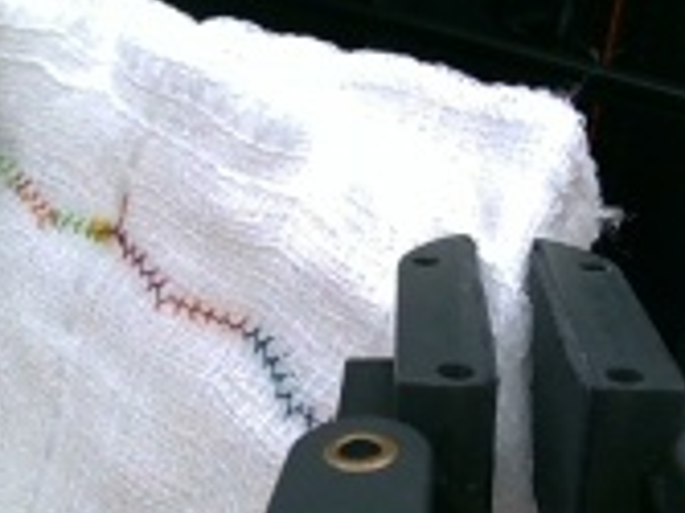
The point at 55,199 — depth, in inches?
6.7 inches.
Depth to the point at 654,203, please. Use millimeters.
1640 millimeters.
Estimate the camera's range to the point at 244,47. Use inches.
6.5 inches.
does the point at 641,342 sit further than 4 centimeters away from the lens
Yes.
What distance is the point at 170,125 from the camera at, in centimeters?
16.0 centimeters.
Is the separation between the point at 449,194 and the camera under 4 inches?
No.
